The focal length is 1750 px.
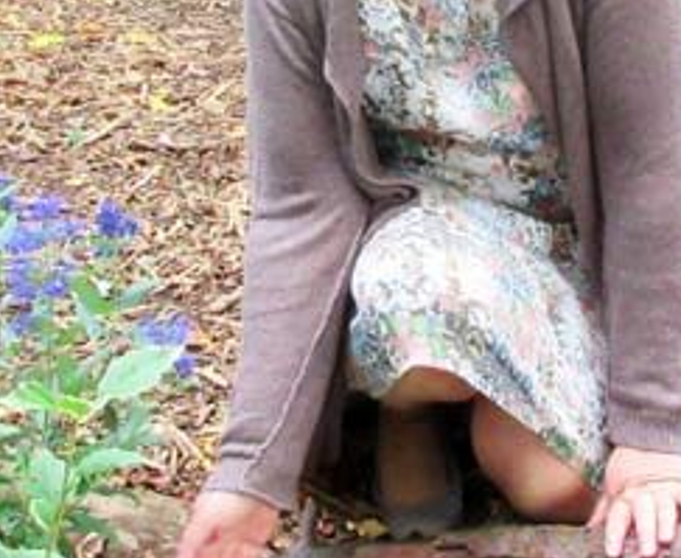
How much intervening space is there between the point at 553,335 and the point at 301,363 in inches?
14.0

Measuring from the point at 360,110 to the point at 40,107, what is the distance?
251 cm

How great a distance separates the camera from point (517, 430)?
238 cm

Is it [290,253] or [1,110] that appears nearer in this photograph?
[290,253]

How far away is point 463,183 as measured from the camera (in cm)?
254

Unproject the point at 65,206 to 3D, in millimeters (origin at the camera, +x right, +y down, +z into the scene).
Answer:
(-610, -164, 3958)

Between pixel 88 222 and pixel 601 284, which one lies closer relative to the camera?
pixel 601 284

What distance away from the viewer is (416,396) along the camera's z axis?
2417 mm

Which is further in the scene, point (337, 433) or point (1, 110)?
point (1, 110)

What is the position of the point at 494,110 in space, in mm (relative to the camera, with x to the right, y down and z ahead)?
(217, -237, 2447)

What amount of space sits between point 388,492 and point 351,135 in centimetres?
51

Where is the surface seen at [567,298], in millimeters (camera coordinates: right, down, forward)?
(325, 28, 2489)

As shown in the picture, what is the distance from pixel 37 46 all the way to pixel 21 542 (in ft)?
11.7

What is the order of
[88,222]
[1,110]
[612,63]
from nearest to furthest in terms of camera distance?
[612,63] < [88,222] < [1,110]

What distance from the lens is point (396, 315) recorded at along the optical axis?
7.59ft

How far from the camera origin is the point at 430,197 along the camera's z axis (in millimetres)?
2497

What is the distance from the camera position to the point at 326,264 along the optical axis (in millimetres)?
2396

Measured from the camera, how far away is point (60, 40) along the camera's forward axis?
18.2 feet

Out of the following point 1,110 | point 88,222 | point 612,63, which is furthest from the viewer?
point 1,110

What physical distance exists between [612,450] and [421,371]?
0.29 metres

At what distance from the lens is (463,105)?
2.45m

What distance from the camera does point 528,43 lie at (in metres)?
2.32

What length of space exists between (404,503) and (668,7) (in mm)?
784
